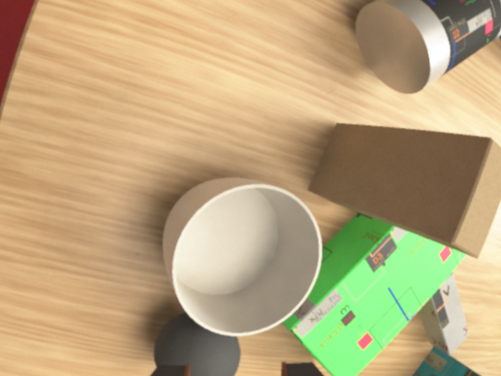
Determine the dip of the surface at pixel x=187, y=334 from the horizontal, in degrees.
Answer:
About 62°
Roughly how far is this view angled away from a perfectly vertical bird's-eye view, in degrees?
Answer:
About 24°
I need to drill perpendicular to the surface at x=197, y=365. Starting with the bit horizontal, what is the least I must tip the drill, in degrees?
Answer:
About 68°
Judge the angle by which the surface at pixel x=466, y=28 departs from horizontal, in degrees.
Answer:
About 9°
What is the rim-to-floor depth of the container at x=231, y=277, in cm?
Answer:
About 3 cm
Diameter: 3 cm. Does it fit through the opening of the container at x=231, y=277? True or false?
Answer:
True
